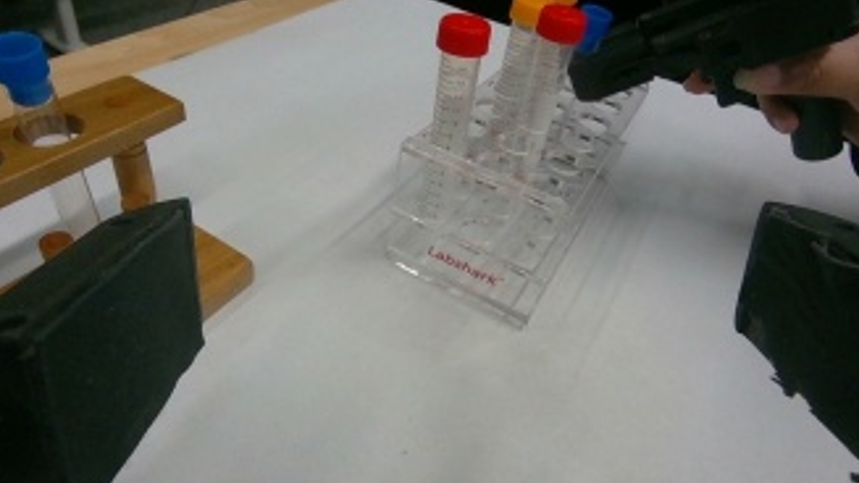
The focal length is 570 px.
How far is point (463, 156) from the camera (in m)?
0.26
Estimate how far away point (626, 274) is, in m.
0.31
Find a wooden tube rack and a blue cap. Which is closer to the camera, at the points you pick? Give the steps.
Wooden tube rack: pixel (119, 111), depth ≈ 22.1 cm
Blue cap: pixel (14, 53), depth ≈ 17.6 cm
Comparison: 17.6 < 22.1
Closer to the camera: blue cap
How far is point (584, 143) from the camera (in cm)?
28.5
